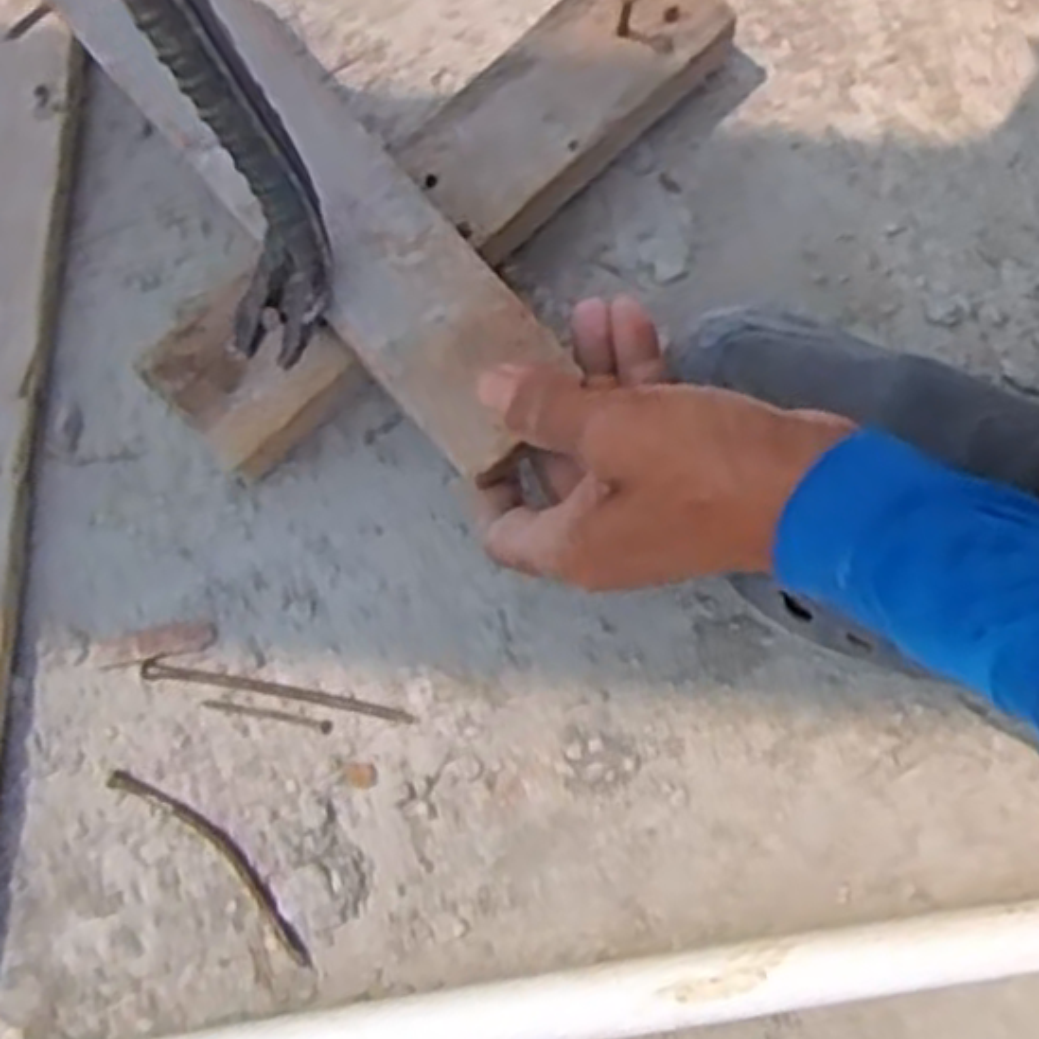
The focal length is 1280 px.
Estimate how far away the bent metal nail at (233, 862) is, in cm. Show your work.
Opposite edges: (112, 771), (310, 959)
True span ≈ 9.9 cm
Span in pixels = √((310 - 112)² + (959 - 771)²) = 273 px
Distance from the camera = focal length × true span / span in pixels = 1280 × 9.9 / 273 = 46.4 cm
